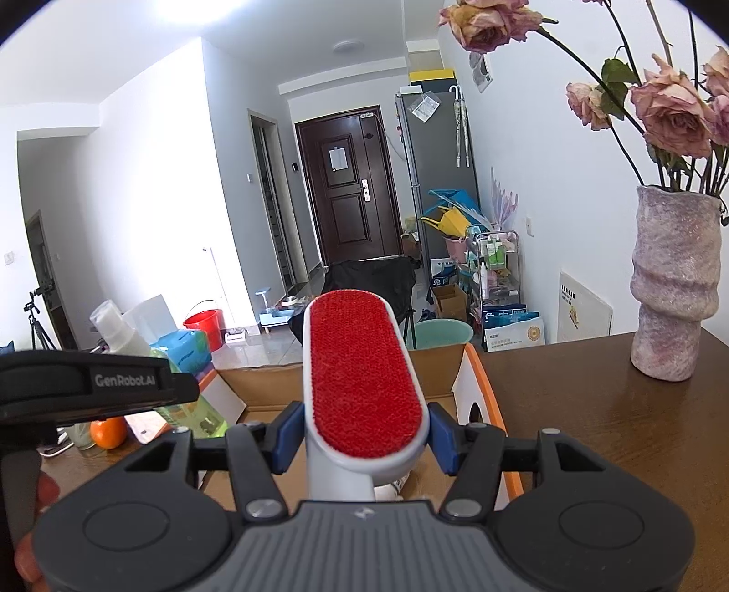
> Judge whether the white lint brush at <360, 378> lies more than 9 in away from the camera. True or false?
false
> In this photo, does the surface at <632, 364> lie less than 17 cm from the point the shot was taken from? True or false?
false
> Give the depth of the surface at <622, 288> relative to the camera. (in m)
around 0.780 m
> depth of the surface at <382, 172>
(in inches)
around 164.5 in
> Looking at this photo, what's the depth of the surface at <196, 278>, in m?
around 2.653 m
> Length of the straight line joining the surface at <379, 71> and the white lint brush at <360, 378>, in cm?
around 463.0 cm
